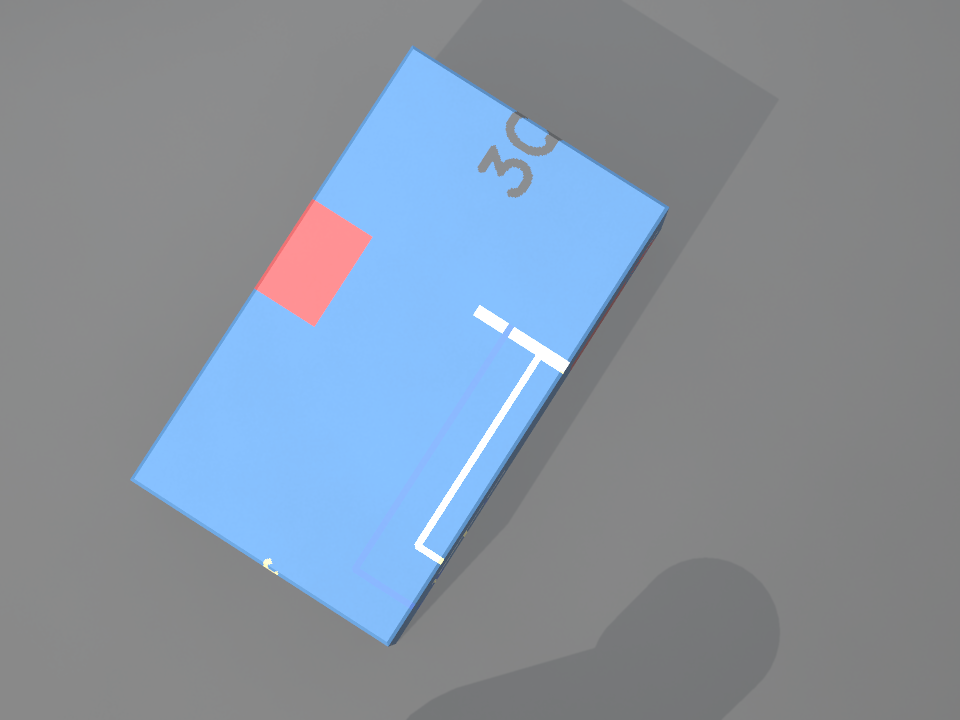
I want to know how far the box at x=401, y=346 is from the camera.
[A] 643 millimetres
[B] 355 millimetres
[A] 643 millimetres
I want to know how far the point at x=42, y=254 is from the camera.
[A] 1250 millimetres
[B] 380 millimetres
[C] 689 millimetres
[C] 689 millimetres
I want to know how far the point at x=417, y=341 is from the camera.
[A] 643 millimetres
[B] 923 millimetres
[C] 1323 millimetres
[A] 643 millimetres
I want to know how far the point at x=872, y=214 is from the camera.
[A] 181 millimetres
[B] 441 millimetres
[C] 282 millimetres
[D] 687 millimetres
[D] 687 millimetres
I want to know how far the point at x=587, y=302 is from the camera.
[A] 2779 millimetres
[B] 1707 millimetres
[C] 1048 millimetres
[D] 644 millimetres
[D] 644 millimetres
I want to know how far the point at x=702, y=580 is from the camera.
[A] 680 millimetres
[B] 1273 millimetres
[A] 680 millimetres
